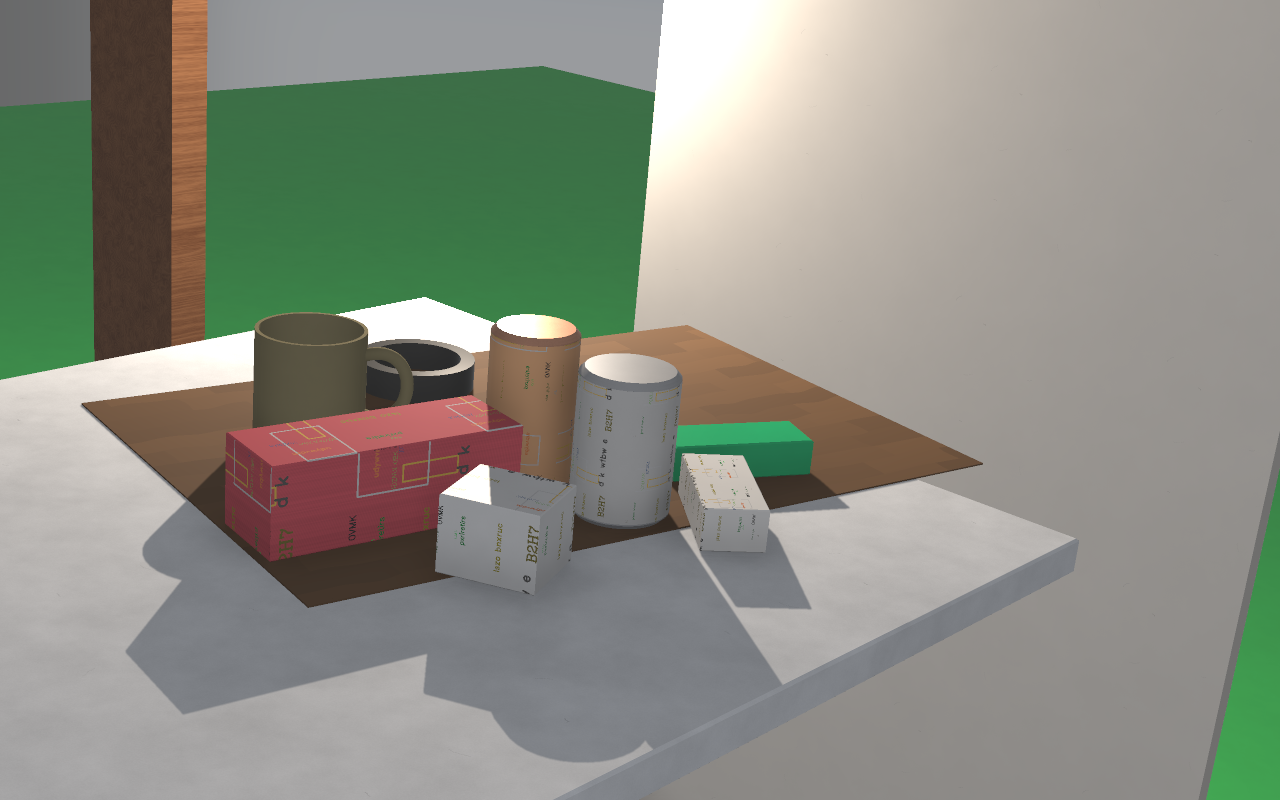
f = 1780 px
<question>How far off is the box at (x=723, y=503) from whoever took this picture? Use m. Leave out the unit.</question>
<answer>1.24</answer>
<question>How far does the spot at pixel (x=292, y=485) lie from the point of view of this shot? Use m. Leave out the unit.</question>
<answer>1.15</answer>
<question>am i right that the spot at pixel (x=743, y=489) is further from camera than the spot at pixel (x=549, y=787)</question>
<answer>Yes</answer>
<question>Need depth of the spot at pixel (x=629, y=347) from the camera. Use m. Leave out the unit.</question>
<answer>1.67</answer>
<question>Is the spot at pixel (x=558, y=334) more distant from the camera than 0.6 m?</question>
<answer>Yes</answer>
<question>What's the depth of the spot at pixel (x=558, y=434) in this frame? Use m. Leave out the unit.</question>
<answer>1.30</answer>
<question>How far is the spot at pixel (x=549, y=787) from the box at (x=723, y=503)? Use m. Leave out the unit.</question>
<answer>0.35</answer>
